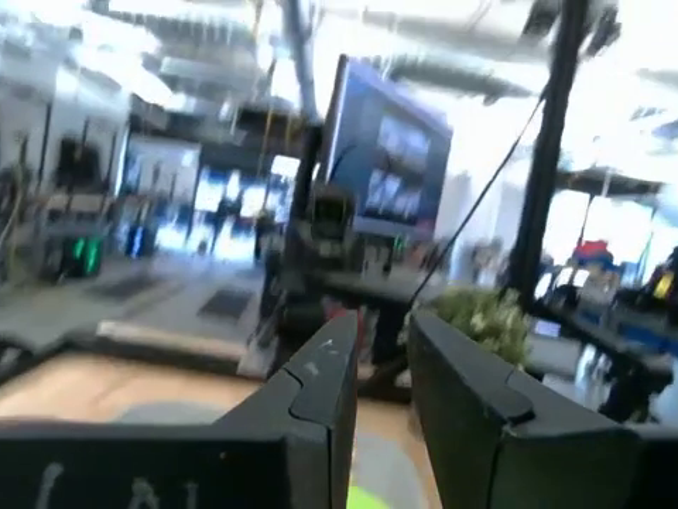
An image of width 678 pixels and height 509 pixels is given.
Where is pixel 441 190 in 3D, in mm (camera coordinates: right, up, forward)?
(377, 237, 1691)

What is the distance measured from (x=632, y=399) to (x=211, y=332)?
3.463m

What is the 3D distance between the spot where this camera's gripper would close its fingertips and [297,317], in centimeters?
64.8

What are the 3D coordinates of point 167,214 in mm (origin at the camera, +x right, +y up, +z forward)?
(-2107, 493, 5601)

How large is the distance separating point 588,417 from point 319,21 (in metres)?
4.739

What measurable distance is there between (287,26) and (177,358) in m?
4.174

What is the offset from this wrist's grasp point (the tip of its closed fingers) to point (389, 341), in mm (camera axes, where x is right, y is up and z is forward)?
(107, -184, 965)

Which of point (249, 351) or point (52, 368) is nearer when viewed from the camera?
point (52, 368)

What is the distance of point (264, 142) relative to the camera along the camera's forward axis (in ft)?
17.872

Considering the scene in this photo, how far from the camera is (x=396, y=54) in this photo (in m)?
4.375

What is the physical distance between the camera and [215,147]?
18.027ft

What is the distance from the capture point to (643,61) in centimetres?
393.4

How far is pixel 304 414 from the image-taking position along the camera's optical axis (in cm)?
6.0

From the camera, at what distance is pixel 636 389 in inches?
29.88

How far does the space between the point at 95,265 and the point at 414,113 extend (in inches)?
184.81

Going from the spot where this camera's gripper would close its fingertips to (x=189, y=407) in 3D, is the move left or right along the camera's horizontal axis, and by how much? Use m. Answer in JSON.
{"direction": "left", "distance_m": 0.211}

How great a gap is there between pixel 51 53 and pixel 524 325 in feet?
18.365

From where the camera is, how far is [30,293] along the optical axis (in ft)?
13.321

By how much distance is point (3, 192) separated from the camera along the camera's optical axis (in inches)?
170.42

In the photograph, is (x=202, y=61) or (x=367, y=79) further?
(x=202, y=61)

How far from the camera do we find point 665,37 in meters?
3.719

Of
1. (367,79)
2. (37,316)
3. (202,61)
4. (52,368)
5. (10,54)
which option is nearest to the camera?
(52,368)

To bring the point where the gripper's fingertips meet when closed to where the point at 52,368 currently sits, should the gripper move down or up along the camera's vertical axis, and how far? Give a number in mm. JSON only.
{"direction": "down", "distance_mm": 150}

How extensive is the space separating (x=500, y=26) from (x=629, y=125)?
1.701 m

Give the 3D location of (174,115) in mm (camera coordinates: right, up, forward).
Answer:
(-1964, 1659, 5444)

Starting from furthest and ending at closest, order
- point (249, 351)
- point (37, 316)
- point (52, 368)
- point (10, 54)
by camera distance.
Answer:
1. point (10, 54)
2. point (37, 316)
3. point (249, 351)
4. point (52, 368)

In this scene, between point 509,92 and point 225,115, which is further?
point 225,115
